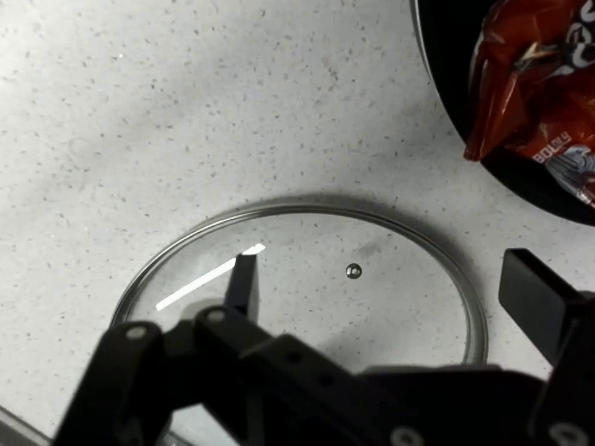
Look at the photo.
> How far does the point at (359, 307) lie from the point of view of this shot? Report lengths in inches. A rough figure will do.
13 inches.
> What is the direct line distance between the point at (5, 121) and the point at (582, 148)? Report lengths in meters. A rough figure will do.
0.30 meters.
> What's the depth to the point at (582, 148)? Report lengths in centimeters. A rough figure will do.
21 centimeters.
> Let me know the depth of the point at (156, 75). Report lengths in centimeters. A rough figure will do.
25 centimeters.
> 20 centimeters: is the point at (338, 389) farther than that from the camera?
No.
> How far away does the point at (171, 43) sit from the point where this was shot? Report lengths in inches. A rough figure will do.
9 inches.
